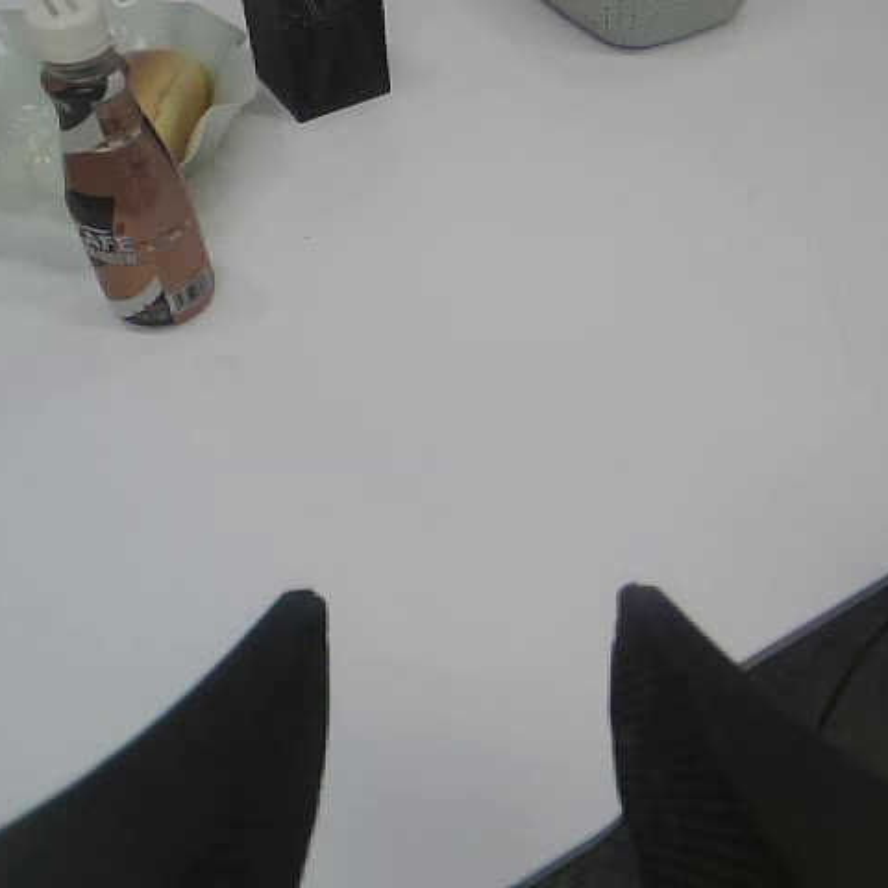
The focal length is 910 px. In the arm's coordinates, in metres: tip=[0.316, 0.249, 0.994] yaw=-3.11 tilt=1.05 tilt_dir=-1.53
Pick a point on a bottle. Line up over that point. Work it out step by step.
Bottle: at (128, 187)
Spot straight below the gripper: below the image
Gap right in the image ≈ -0.158 m
Gap up in the image ≈ 0.299 m
Image right, in the arm's axes = (cos(yaw), sin(yaw)) = (cos(-3.11), sin(-3.11)) = (-1.000, -0.032)
Image up, in the arm's axes = (-sin(yaw), cos(yaw)) = (0.032, -1.000)
Move = gap right × image right + gap up × image up = -0.158 × (-1.000, -0.032) + 0.299 × (0.032, -1.000) = (0.168, -0.294) m
New position = tip + move = (0.316, 0.249) + (0.168, -0.294) = (0.484, -0.045) m
Distance to move = √(0.168² + (-0.294)²) = 0.339 m
Lined up to begin with (within 0.02 m)? 0.339 ≥ 0.02, so no
